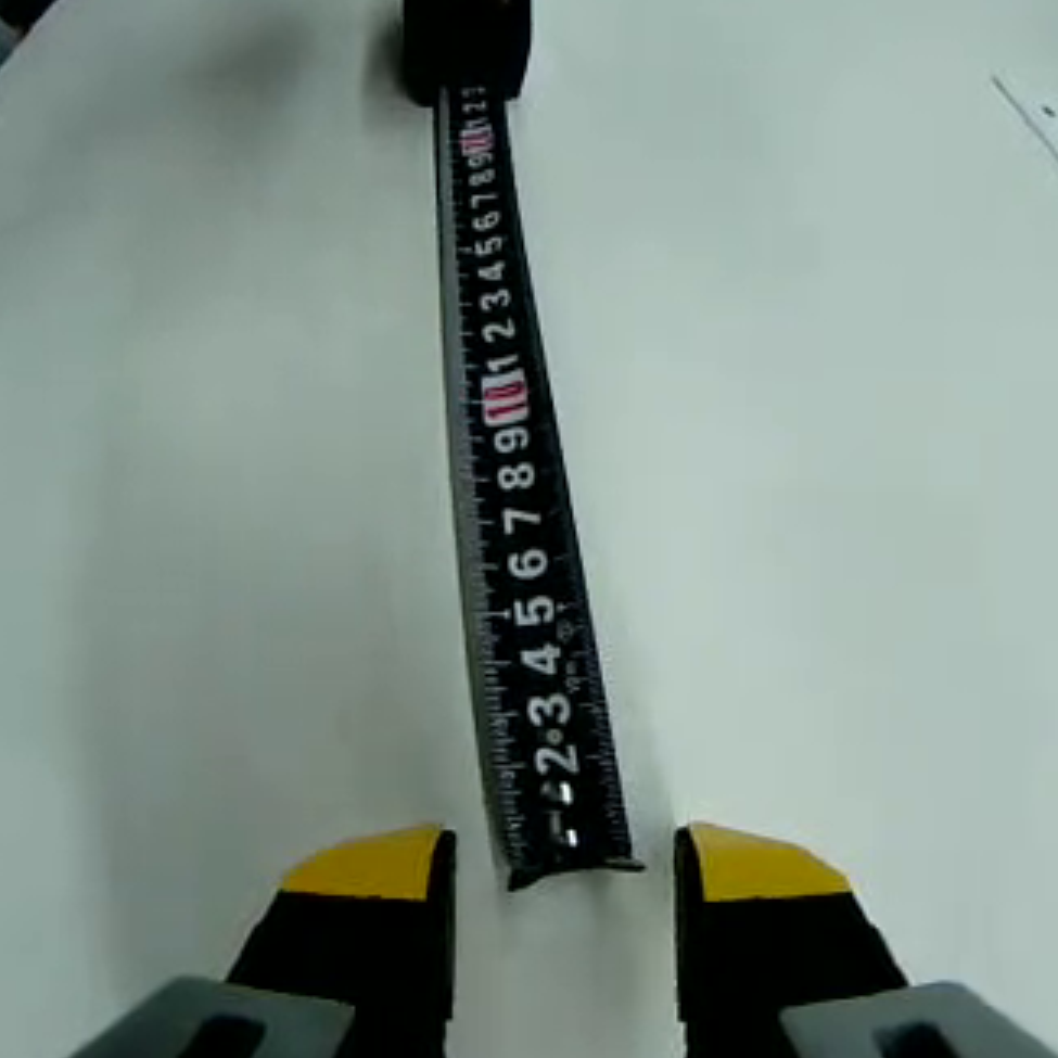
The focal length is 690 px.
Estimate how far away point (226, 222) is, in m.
0.19
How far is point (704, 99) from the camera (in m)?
0.22
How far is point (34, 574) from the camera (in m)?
0.14
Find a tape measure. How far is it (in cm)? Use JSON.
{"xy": [545, 737], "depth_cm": 12.6}
